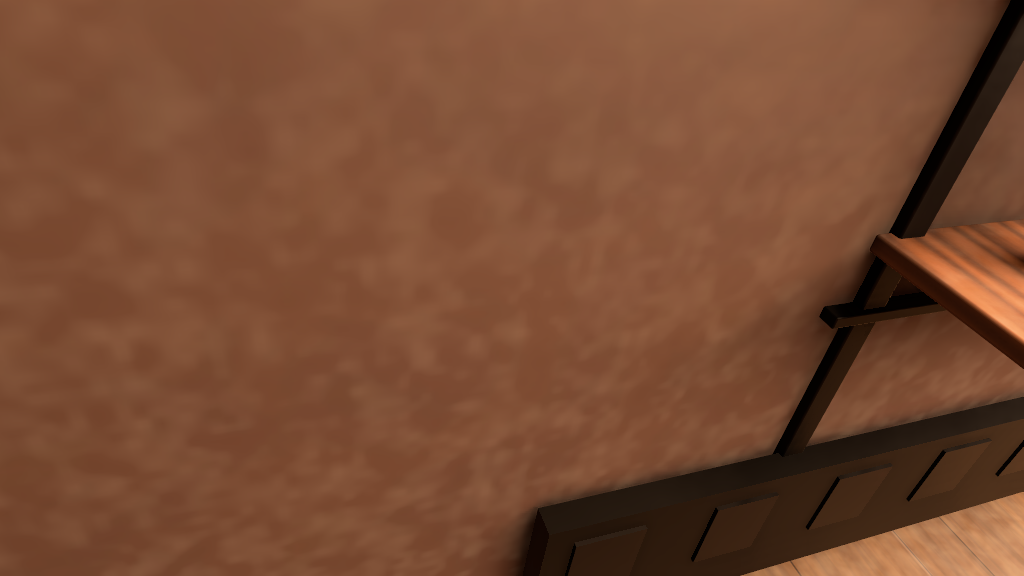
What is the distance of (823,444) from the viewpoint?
1.263 metres

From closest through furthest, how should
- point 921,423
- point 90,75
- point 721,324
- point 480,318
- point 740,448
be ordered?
1. point 90,75
2. point 480,318
3. point 721,324
4. point 740,448
5. point 921,423

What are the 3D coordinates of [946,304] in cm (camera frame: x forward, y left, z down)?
(86.6, -55.8, 2.1)

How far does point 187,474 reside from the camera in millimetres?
798

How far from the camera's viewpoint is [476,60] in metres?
0.611

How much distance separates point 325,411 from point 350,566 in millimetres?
344

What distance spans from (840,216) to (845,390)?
428mm

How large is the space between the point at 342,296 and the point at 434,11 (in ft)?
1.004

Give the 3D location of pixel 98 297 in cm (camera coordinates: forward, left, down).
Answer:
(62.8, 38.5, 0.9)

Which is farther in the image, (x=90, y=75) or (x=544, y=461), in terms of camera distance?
(x=544, y=461)

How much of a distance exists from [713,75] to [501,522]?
0.745 meters

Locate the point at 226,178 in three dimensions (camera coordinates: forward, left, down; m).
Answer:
(0.600, 0.254, -0.097)

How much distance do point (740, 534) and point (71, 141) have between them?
47.21 inches

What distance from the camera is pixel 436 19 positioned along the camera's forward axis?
1.895ft

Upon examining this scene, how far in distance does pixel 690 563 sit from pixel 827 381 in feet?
1.440

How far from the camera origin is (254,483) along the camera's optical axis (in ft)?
2.769

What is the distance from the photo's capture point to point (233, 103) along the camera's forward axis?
56.4 centimetres

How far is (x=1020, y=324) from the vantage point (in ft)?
2.653

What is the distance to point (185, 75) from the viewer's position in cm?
53.9

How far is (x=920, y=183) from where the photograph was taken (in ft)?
2.984

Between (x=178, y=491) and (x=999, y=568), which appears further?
(x=999, y=568)

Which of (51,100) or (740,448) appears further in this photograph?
(740,448)

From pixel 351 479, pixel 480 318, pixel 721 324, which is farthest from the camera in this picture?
pixel 721 324
